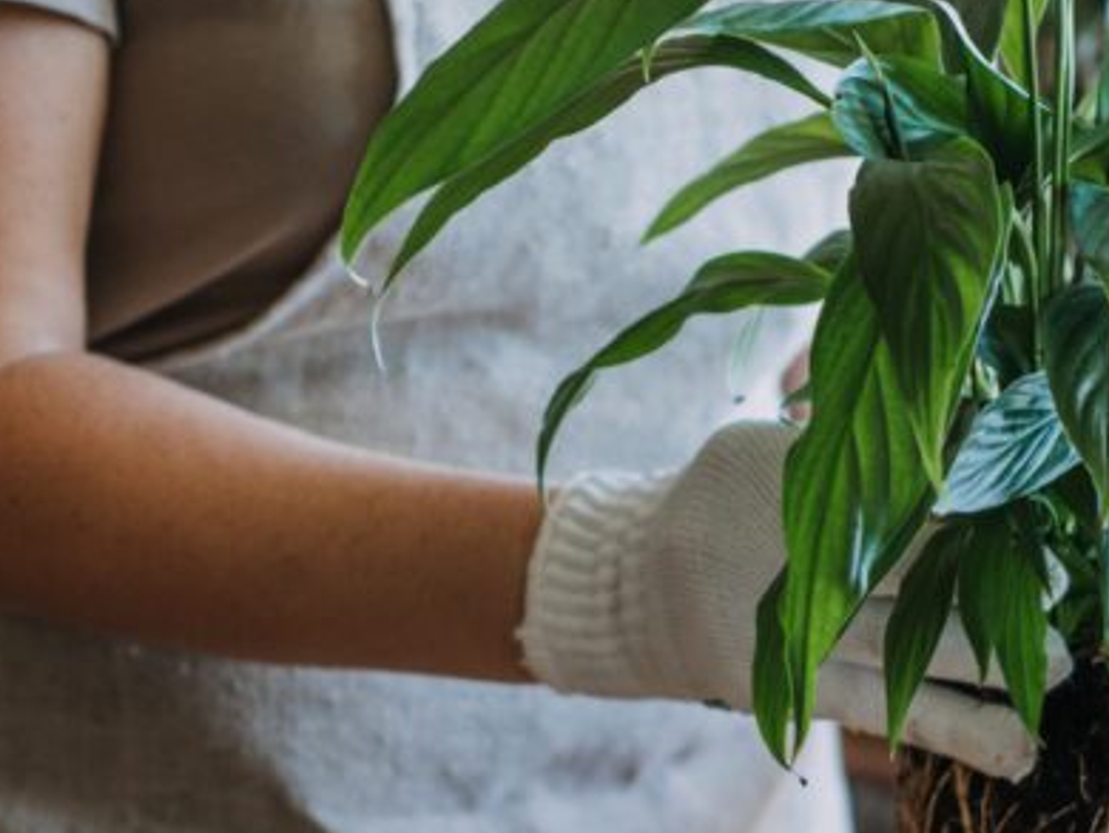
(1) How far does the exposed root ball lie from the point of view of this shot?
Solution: 1.33 m
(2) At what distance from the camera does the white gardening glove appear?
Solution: 1.38 m
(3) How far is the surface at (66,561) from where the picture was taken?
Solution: 1.48 m
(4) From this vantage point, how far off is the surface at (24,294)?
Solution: 1.47 m
